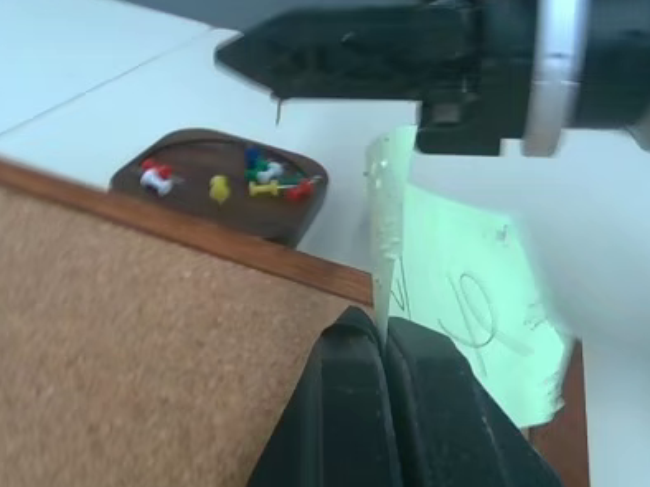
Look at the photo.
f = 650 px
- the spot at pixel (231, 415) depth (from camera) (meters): 0.187
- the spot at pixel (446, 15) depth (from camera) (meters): 0.179
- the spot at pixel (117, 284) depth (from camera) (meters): 0.229
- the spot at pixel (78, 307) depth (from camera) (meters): 0.215
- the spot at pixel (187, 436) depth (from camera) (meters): 0.177
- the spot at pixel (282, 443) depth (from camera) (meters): 0.069
